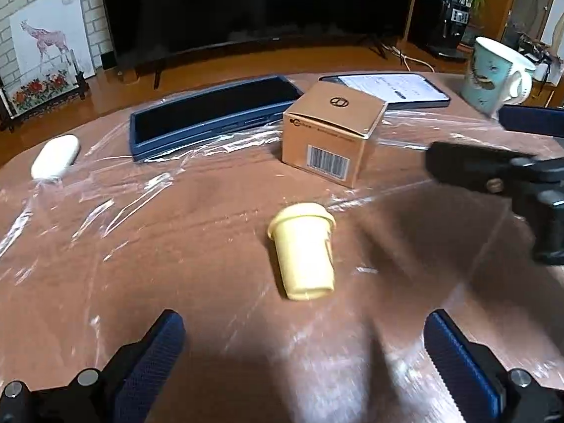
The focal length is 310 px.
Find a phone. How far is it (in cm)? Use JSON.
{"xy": [185, 121], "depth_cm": 22.3}
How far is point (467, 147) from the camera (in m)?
0.108
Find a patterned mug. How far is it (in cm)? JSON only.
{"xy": [499, 74], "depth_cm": 25.6}
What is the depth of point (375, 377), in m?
0.136
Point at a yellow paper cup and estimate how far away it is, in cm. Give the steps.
Pixel: (301, 228)
Edge pixels: (276, 251), (330, 251)
Size in the image = 330 − 276 = 54 px
Actual size ≈ 2.7 cm
Distance = focal length × actual size ÷ size in the image = 310 × 2.7 ÷ 54 = 15.5 cm
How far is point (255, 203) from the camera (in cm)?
19.7
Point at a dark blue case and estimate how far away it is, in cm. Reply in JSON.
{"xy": [229, 123], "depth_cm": 23.0}
